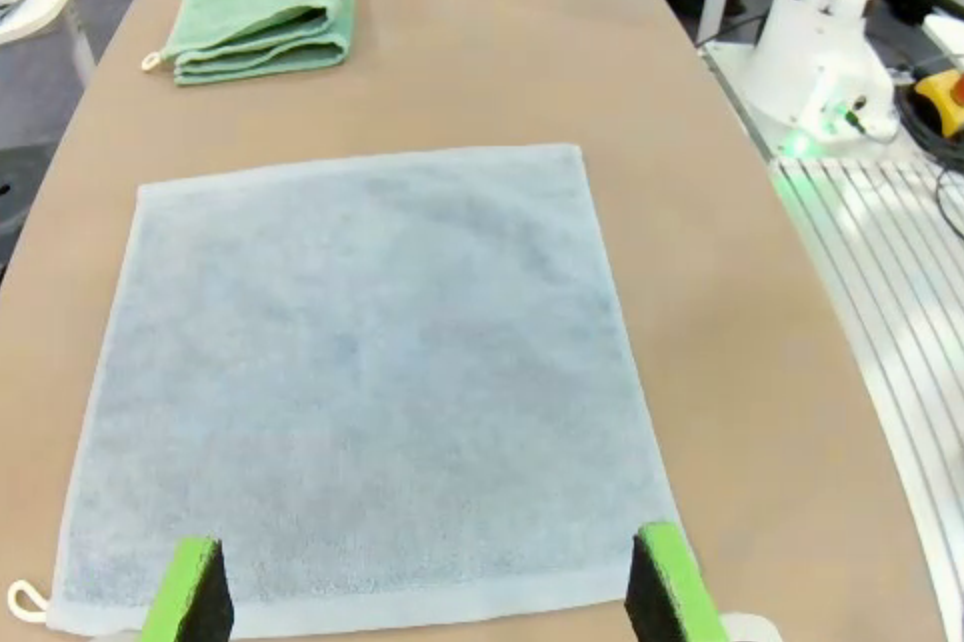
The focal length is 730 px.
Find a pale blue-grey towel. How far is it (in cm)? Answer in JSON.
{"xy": [357, 381], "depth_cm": 42.5}
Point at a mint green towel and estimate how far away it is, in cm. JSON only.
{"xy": [263, 23], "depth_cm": 60.7}
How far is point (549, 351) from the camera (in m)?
0.434
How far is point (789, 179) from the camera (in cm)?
72.4
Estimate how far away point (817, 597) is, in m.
0.335
